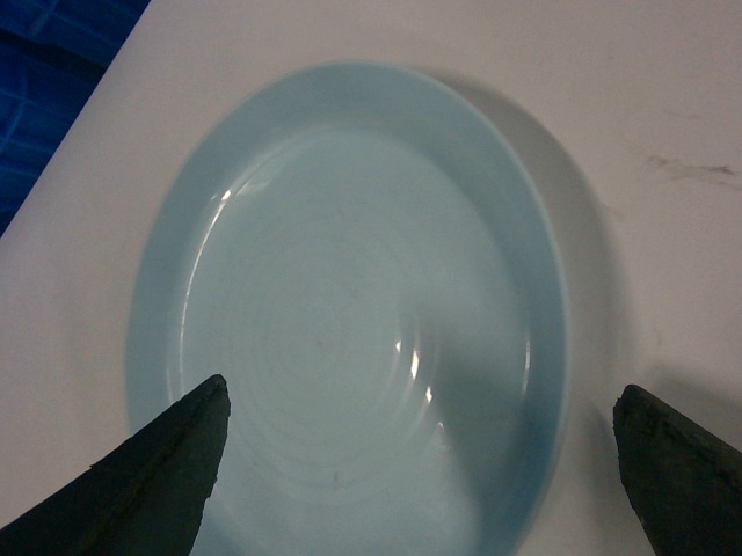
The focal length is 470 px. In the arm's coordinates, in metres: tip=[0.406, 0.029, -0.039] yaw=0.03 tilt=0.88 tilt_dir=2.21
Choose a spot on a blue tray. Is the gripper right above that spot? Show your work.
Blue tray: at (348, 313)
Spot straight below the gripper: (487, 387)
Gap right in the image ≈ -0.050 m
Gap up in the image ≈ 0.024 m
Image right, in the arm's axes = (cos(yaw), sin(yaw)) = (cos(0.03), sin(0.03)) = (1.000, 0.030)
Image up, in the arm's axes = (-sin(yaw), cos(yaw)) = (-0.030, 1.000)
Move = gap right × image right + gap up × image up = -0.050 × (1.000, 0.030) + 0.024 × (-0.030, 1.000) = (-0.051, 0.022) m
Goal = tip + move = (0.406, 0.029) + (-0.051, 0.022) = (0.355, 0.051) m
Length of the move = √((-0.051)² + 0.022²) = 0.056 m
Lined up (within 0.02 m)? 0.056 ≥ 0.02, so no
